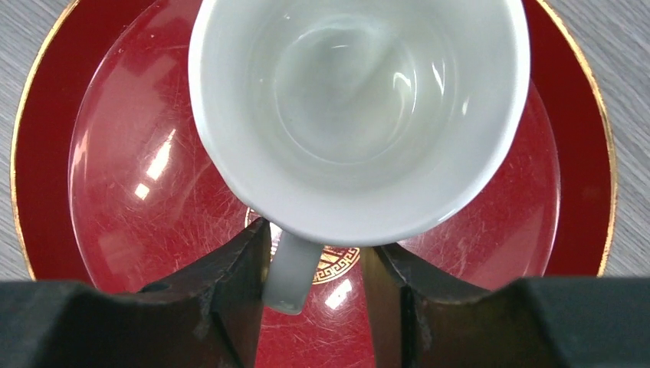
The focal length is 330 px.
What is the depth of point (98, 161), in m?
0.187
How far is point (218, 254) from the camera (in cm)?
10.2
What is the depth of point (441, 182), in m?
0.094
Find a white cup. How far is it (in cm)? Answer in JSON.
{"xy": [357, 95], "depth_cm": 14.5}
